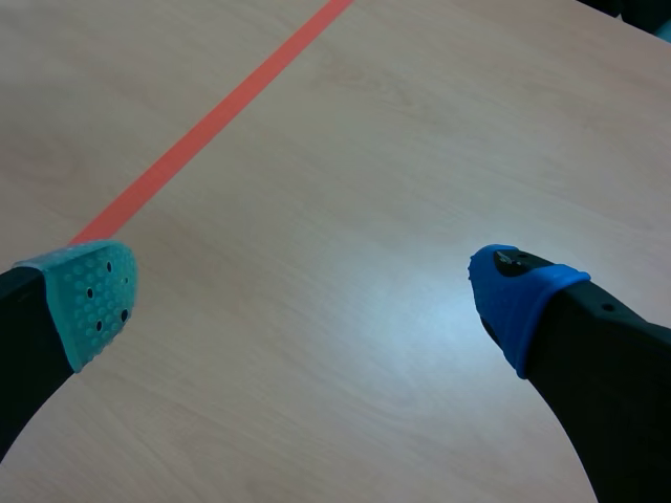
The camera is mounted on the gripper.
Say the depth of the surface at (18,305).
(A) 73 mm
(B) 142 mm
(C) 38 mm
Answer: A
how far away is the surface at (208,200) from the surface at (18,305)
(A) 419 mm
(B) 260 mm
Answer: B
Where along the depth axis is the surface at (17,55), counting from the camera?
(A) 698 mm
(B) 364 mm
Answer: B
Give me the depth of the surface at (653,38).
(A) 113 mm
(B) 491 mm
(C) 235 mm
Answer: B
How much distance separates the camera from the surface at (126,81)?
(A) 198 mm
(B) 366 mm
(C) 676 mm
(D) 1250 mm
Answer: B
